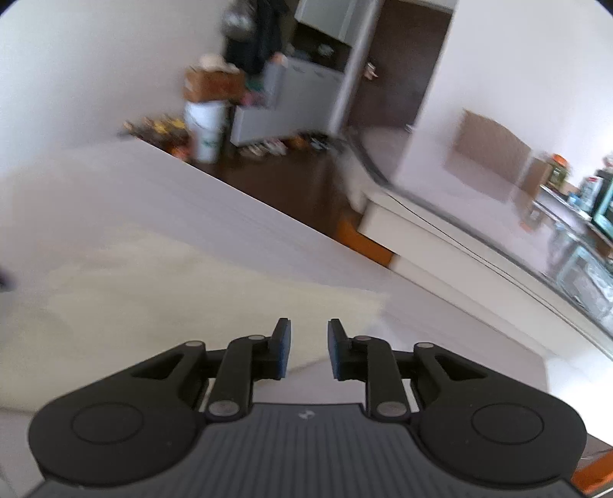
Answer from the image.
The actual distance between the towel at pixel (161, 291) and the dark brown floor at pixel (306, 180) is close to 210.6 cm.
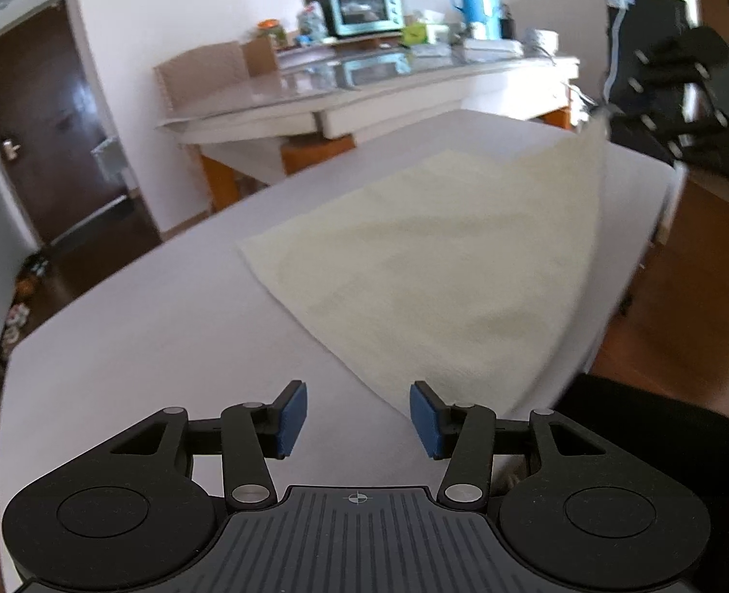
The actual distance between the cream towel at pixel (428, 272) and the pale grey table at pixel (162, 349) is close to 20.1 cm.
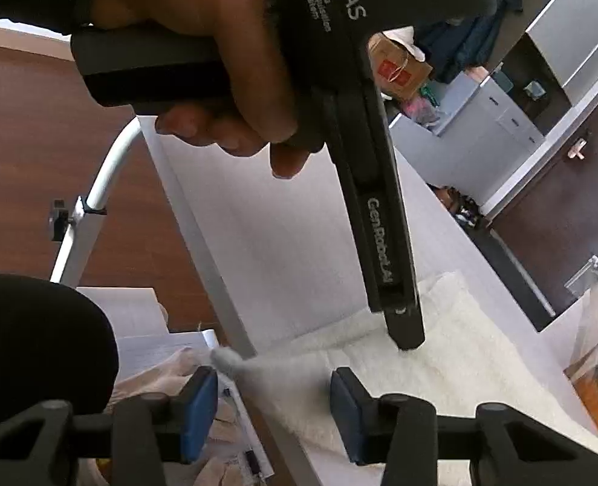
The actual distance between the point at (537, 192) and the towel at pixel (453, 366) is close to 356.8 cm.
